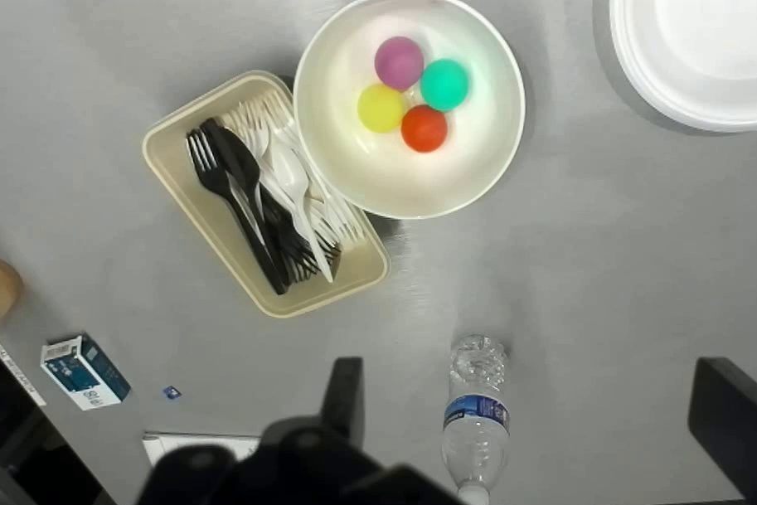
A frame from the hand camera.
Does the pink ball surpass 20 mm in width? Answer: Yes
How far is the pink ball from where the picture was taken, in mm? Answer: 471
Distance of the bowl from the lens, in mm? Answer: 520
